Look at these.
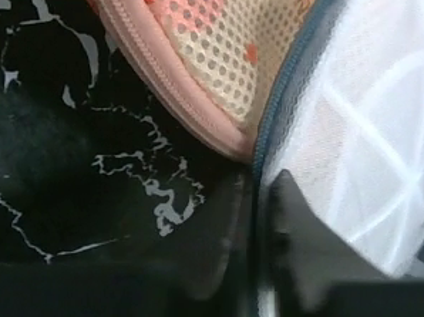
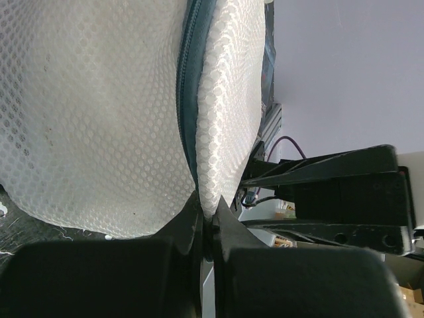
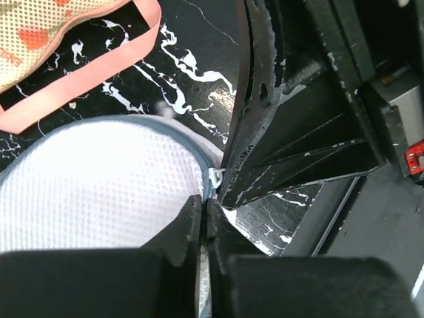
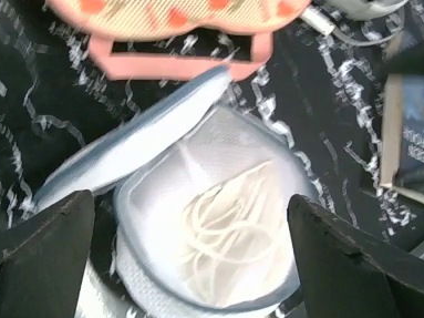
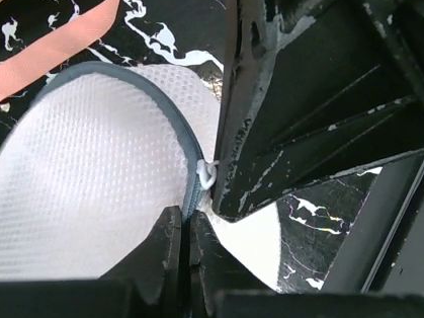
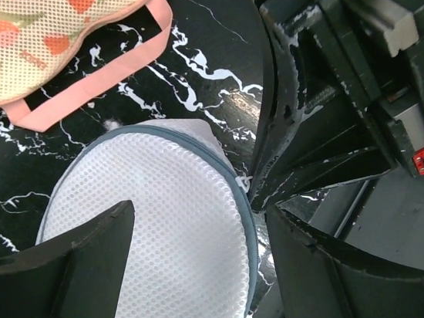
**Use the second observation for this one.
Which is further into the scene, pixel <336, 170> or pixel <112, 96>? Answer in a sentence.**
Of pixel <336, 170> and pixel <112, 96>, the one with the larger depth is pixel <336, 170>.

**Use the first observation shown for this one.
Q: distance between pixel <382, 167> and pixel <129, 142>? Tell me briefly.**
Straight-line distance, pixel <382, 167> to pixel <129, 142>: 3.0 inches.

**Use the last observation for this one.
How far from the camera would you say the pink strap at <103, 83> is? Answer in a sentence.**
The estimated depth of the pink strap at <103, 83> from the camera is 11.9 inches.

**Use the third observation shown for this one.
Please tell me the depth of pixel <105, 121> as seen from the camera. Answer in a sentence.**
From where the picture was taken, pixel <105, 121> is about 6.8 inches away.

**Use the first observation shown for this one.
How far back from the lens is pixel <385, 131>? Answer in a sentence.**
The estimated depth of pixel <385, 131> from the camera is 6.5 inches.

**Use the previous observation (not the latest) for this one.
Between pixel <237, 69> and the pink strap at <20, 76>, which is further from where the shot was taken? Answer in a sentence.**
Comparing pixel <237, 69> and the pink strap at <20, 76>, the more distant object is the pink strap at <20, 76>.

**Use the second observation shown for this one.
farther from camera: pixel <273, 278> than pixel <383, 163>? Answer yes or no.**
No

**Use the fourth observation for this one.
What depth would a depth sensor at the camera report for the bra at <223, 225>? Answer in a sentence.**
By my estimate, the bra at <223, 225> is 14.1 inches from the camera.

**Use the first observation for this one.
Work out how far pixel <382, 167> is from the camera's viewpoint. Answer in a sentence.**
The camera sees pixel <382, 167> at a depth of 6.7 inches.

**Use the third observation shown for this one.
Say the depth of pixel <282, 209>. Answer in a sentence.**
Pixel <282, 209> lies at roughly 12.1 inches from the camera.

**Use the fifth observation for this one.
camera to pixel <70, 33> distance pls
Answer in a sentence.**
The camera sees pixel <70, 33> at a depth of 10.6 inches.

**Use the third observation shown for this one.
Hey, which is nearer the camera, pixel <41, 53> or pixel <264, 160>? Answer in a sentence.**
Of pixel <41, 53> and pixel <264, 160>, the lower depth value goes to pixel <264, 160>.

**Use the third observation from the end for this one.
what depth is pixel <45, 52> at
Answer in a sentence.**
Along the camera's viewing axis, pixel <45, 52> is 14.1 inches out.

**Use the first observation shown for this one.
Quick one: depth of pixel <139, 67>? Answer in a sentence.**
Pixel <139, 67> lies at roughly 4.6 inches from the camera.

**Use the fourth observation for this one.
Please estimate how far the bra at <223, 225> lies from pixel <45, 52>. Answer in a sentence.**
The distance from the bra at <223, 225> to pixel <45, 52> is 8.2 inches.

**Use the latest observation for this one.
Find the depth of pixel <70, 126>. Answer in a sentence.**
The camera sees pixel <70, 126> at a depth of 11.5 inches.

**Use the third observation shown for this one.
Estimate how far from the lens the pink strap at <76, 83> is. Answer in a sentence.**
The camera depth at the pink strap at <76, 83> is 10.5 inches.

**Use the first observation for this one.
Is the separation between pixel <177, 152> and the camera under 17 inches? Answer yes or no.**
Yes

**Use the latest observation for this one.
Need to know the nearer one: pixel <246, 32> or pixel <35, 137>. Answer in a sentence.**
Checking pixel <246, 32> against pixel <35, 137>, the one with less depth is pixel <35, 137>.

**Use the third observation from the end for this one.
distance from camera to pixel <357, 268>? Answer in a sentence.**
The estimated depth of pixel <357, 268> from the camera is 3.6 inches.

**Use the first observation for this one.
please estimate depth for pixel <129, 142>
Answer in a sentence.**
Looking through the camera, pixel <129, 142> is about 6.5 inches away.

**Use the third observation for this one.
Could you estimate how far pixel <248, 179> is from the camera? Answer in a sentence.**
Pixel <248, 179> sits 5.5 inches from the camera.

